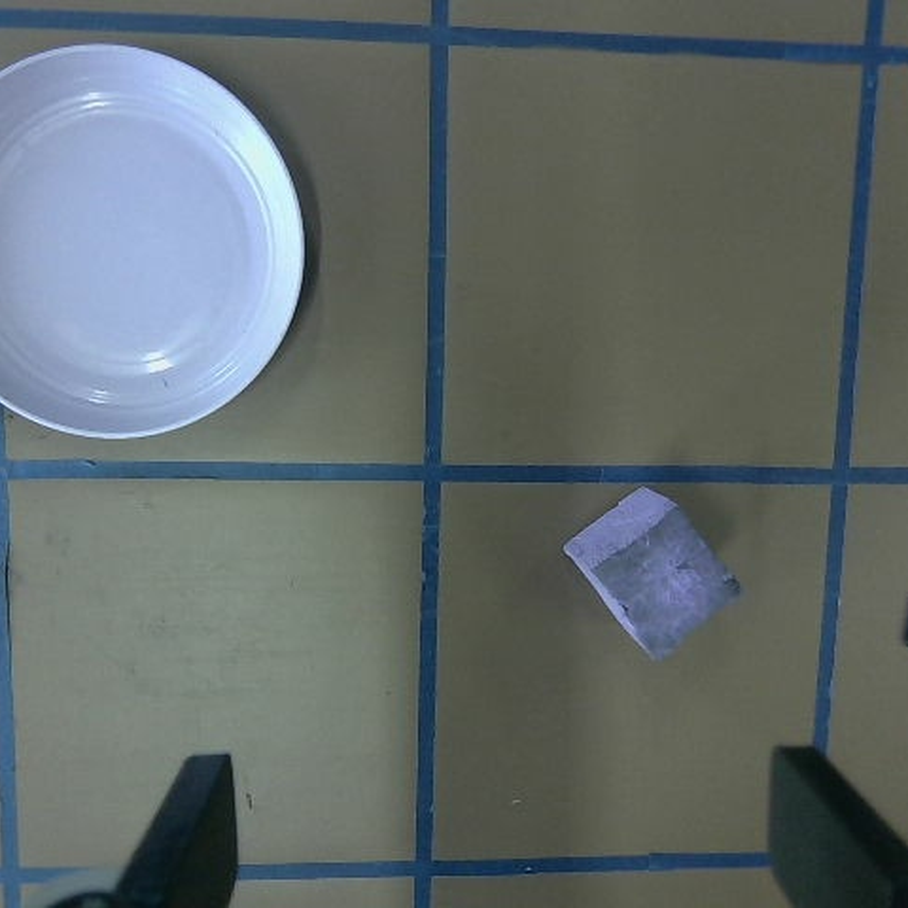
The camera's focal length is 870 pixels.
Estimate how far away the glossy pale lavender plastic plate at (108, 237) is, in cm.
44.2
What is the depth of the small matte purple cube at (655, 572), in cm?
46.9
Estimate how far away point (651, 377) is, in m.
0.499
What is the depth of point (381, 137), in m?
0.475
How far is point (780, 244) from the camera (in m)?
0.496
